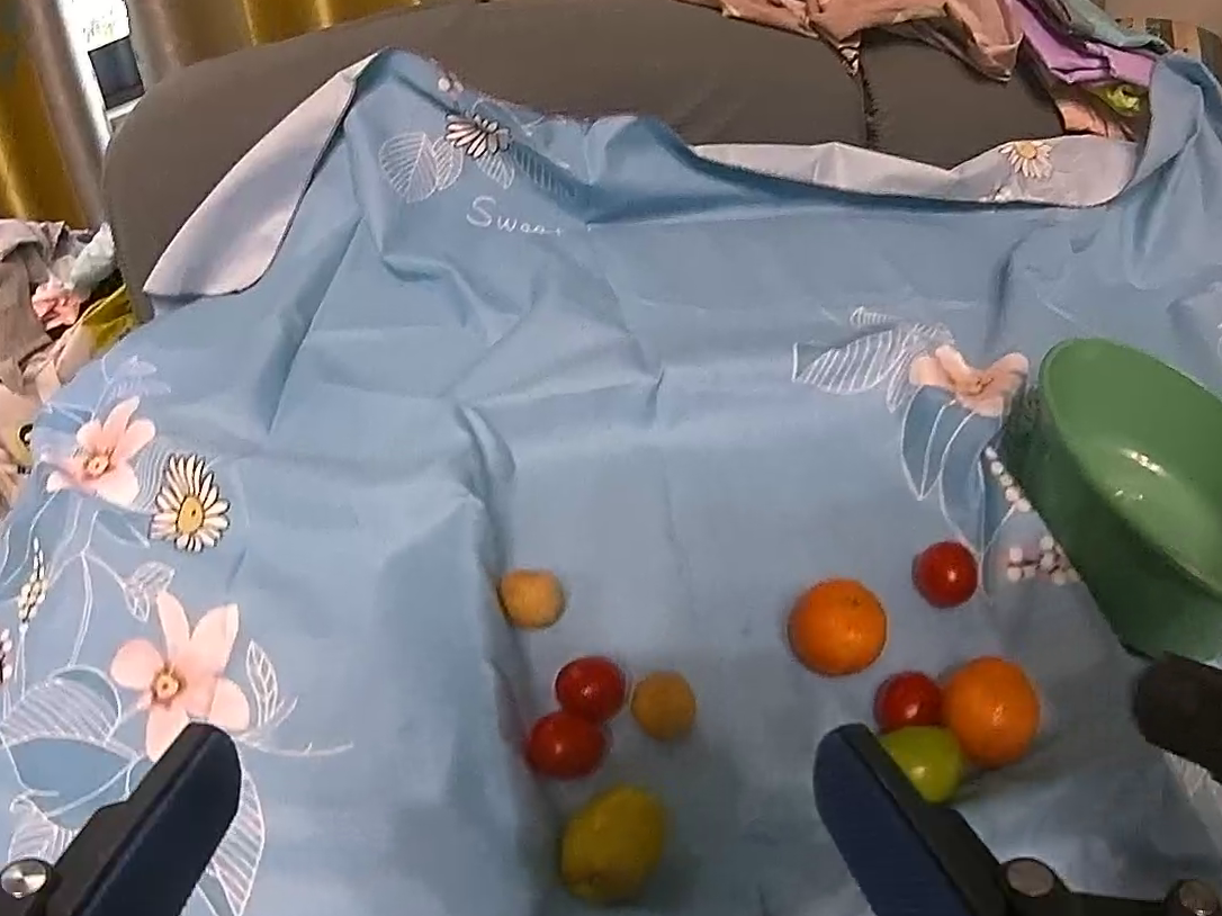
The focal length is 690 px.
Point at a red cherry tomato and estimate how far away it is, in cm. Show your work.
Position in the image: (586, 684)
Endpoints: (560, 671), (624, 701)
Size in the image = sqrt((624 - 560)^2 + (701 - 671)^2) = 71 px
Real size ≈ 2.8 cm
Depth = focal length * real size / size in the image = 690 * 2.8 / 71 = 27.2 cm
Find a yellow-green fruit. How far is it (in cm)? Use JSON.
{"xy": [611, 847], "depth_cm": 21.1}
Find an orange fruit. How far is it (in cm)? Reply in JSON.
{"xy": [836, 618], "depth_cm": 26.3}
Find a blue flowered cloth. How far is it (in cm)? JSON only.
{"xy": [455, 334], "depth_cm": 45.8}
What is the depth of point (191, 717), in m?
0.282
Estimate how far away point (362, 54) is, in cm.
49.2
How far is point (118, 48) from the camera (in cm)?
71.1
